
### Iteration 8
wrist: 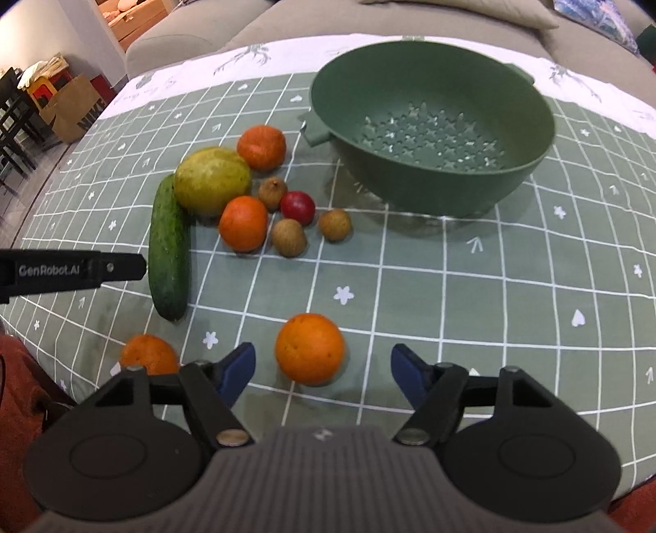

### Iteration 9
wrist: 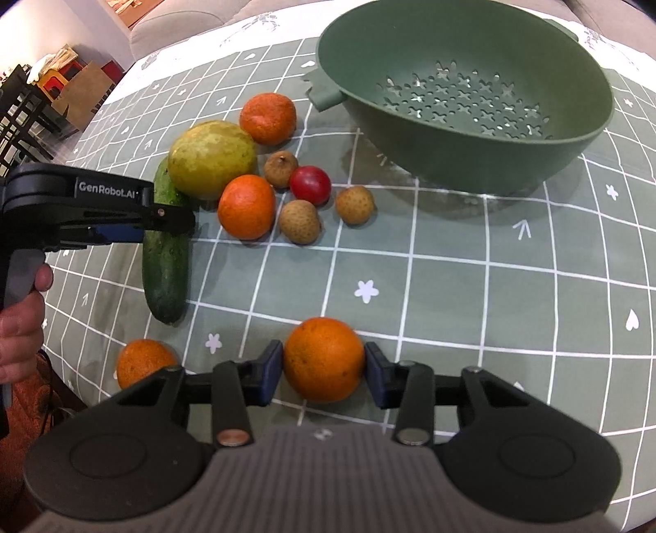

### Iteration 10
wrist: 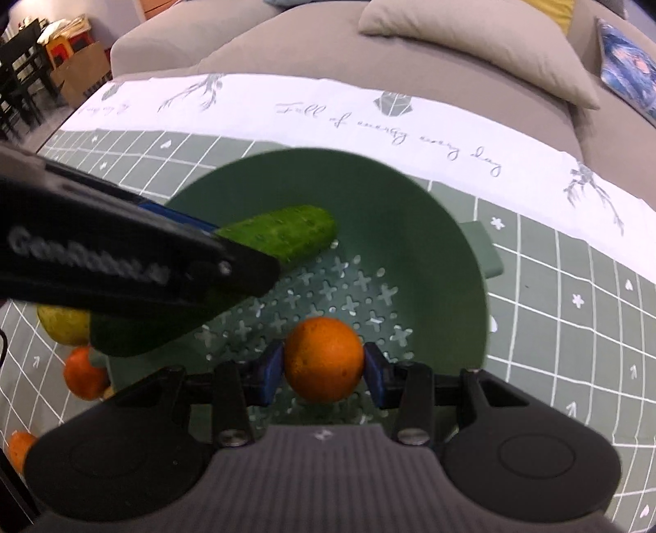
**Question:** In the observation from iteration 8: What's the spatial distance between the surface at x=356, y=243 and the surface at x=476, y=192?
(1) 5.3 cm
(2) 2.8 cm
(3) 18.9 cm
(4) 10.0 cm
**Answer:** (4) 10.0 cm

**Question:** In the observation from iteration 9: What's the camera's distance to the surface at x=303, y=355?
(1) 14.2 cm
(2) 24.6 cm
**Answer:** (1) 14.2 cm

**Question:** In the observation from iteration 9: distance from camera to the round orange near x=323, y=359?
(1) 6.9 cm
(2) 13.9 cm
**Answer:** (2) 13.9 cm

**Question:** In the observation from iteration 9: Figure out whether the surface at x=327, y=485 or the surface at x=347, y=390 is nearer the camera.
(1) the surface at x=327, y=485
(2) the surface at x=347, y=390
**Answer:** (1) the surface at x=327, y=485

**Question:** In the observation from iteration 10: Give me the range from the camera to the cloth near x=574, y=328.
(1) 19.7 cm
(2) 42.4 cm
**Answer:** (1) 19.7 cm

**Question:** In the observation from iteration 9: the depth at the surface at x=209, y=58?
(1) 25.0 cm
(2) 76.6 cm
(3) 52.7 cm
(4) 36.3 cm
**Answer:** (4) 36.3 cm

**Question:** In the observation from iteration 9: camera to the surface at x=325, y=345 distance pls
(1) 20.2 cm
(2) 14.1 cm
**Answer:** (2) 14.1 cm

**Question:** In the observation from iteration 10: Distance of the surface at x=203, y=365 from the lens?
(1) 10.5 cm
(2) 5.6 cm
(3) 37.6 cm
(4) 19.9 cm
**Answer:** (4) 19.9 cm

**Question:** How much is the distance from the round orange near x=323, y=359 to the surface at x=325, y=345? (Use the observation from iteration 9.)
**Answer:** 0.7 cm

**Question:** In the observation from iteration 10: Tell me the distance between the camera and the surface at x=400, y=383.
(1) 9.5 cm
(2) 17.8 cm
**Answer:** (1) 9.5 cm

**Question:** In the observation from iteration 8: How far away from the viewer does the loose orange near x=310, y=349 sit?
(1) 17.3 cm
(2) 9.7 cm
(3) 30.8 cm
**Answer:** (1) 17.3 cm

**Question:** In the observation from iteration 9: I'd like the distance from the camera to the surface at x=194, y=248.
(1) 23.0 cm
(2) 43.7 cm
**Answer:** (1) 23.0 cm

